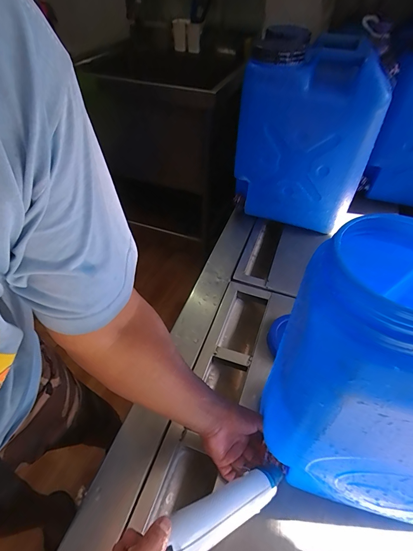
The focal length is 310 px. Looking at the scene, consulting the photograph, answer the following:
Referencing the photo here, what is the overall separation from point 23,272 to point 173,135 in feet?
4.568

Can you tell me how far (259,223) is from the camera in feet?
3.183

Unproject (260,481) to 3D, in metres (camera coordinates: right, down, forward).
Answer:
(0.071, 0.271, 0.410)

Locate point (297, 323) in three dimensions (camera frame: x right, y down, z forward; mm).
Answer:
(91, 48, 311)

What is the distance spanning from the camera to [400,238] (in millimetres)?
290

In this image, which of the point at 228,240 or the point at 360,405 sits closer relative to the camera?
the point at 360,405

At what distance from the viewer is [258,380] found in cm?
62.0

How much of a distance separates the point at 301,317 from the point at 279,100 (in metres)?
0.611

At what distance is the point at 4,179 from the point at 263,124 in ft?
2.378

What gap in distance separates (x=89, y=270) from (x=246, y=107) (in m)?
0.693

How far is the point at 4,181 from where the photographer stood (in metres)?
0.180

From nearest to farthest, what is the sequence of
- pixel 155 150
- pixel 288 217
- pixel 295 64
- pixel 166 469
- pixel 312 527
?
pixel 312 527, pixel 166 469, pixel 295 64, pixel 288 217, pixel 155 150

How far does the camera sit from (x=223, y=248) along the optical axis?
0.908 meters

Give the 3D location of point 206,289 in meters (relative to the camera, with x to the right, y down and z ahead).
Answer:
(0.000, 0.036, 0.786)

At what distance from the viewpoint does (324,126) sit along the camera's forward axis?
0.705m

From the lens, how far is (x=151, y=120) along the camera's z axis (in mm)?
1525

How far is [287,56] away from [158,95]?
91.7 cm

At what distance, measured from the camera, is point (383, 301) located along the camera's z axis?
20.6 centimetres

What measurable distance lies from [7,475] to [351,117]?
3.010 feet

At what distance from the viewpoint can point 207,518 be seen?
0.348 meters

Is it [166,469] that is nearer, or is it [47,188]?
[47,188]

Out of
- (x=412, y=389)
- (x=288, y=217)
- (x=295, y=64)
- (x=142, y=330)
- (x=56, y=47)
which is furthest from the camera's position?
(x=288, y=217)
